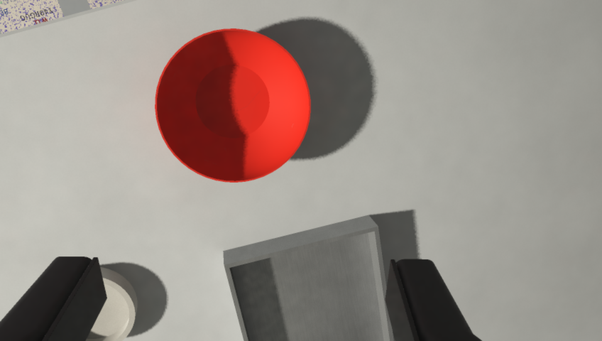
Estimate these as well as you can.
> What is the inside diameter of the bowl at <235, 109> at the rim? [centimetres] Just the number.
8.9
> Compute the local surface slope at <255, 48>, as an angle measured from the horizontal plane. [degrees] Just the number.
48
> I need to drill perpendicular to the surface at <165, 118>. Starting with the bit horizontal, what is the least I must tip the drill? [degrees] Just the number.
27
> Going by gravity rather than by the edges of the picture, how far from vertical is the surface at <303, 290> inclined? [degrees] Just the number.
90
